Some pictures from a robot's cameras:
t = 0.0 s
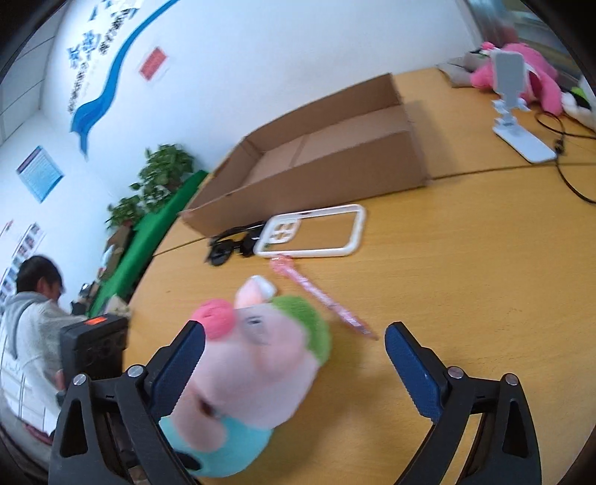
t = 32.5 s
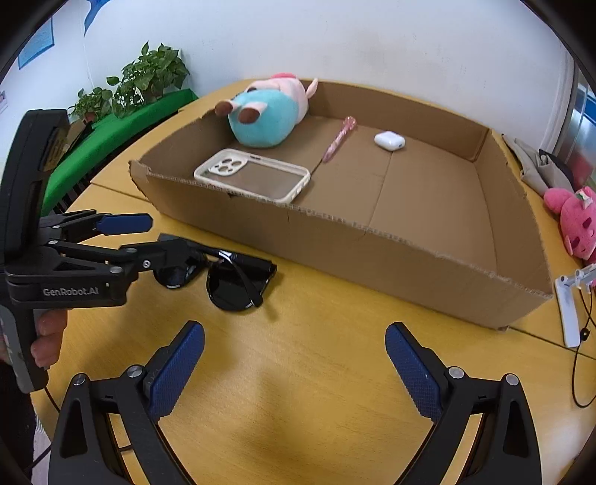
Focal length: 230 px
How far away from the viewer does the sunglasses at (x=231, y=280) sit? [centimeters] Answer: 20 cm.
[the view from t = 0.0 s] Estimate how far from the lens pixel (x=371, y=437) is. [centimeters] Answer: 12 cm.
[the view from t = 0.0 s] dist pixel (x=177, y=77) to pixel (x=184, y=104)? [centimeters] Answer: 18 cm.
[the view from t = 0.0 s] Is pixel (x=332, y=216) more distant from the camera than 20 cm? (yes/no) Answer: Yes.
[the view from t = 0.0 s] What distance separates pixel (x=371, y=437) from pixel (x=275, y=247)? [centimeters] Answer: 27 cm.
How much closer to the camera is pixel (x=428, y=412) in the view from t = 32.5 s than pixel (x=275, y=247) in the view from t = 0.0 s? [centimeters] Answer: 27 cm.
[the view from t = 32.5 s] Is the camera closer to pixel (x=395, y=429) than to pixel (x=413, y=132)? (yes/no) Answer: Yes.
